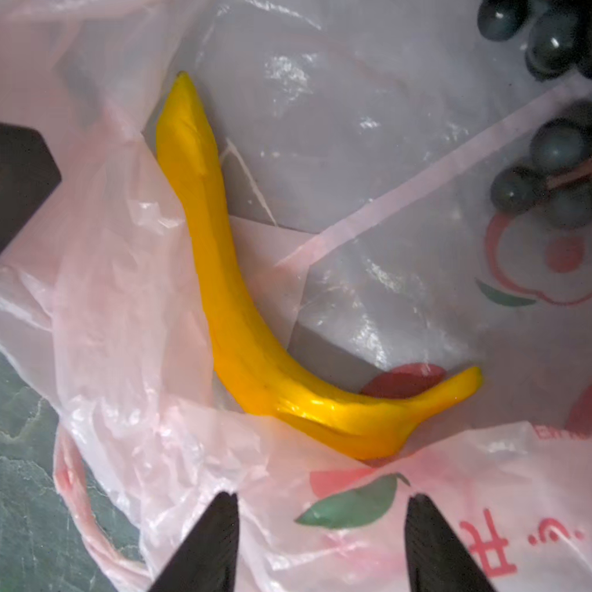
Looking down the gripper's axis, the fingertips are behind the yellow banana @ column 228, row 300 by 8.6cm.
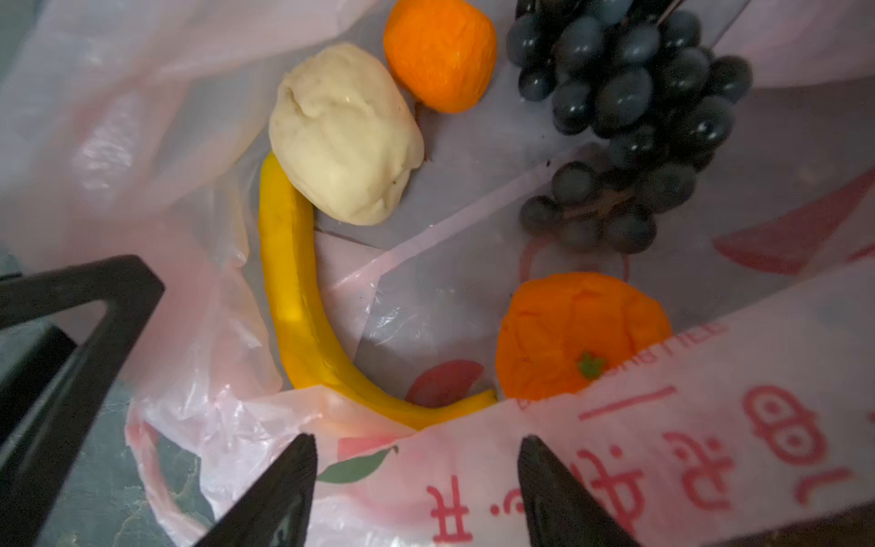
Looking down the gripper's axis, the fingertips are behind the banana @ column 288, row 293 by 8.0cm.
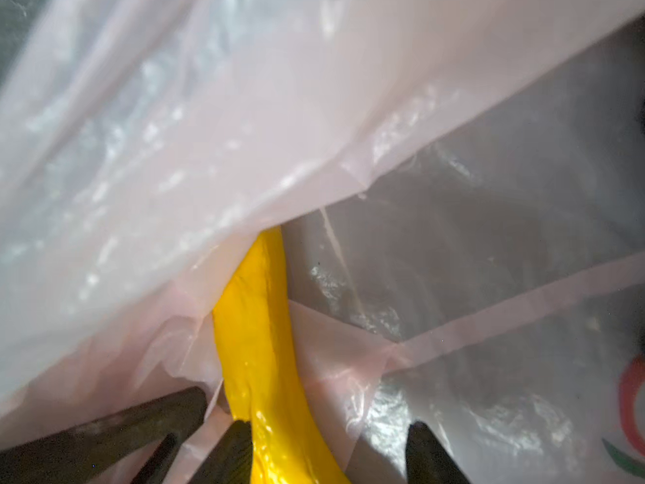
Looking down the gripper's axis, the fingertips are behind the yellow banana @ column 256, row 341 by 3.4cm.
